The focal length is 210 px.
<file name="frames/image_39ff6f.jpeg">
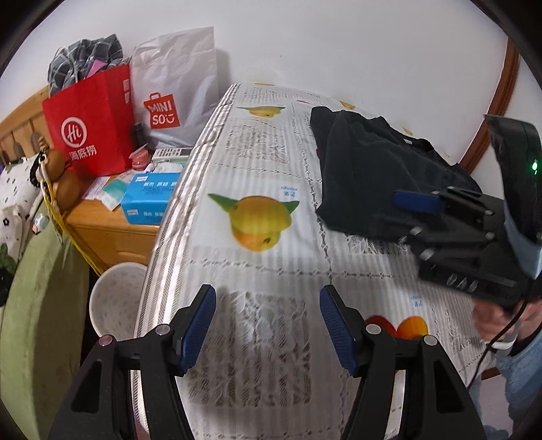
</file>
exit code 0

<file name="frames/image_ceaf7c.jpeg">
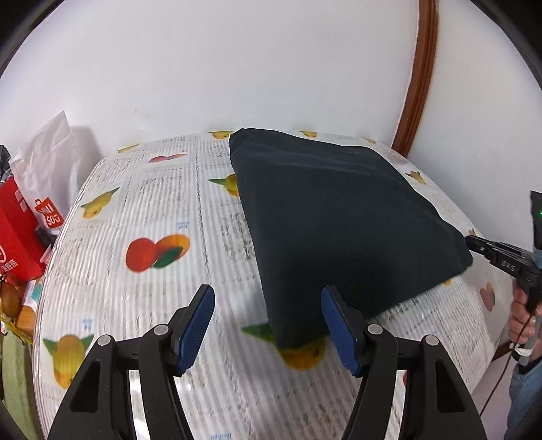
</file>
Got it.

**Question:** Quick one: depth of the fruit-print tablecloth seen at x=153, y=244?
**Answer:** It's about 9 inches away.

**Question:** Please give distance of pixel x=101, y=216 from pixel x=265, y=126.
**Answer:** 18 inches or so.

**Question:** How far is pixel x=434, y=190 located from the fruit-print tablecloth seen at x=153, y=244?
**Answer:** About 25 inches.

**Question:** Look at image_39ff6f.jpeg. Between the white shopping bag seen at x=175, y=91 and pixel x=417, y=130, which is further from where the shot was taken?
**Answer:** Pixel x=417, y=130 is the more distant one.

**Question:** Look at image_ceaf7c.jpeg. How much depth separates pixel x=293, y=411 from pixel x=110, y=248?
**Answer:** Pixel x=110, y=248 sits 4 inches further back.

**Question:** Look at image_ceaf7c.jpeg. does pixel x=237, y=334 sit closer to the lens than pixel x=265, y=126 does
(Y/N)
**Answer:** Y.

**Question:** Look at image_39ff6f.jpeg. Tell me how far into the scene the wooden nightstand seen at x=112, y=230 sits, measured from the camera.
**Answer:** Approximately 13 inches.

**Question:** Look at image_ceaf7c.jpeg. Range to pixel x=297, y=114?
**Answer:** 20 inches from the camera.

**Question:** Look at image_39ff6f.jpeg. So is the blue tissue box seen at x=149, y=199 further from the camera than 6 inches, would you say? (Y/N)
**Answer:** Y.

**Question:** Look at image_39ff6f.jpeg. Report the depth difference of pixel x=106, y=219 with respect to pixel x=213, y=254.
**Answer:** Approximately 7 inches.

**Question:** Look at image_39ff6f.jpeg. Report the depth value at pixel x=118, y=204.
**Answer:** Approximately 13 inches.

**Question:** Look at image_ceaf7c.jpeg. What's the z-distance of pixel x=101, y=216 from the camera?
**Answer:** It's 10 inches away.

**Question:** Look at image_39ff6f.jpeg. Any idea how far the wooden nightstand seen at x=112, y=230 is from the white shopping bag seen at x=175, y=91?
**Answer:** That's roughly 13 inches.

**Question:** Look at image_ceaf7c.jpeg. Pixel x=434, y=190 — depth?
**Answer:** It's about 17 inches away.

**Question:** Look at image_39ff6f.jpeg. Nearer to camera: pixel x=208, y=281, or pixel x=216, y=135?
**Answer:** Going with pixel x=208, y=281.

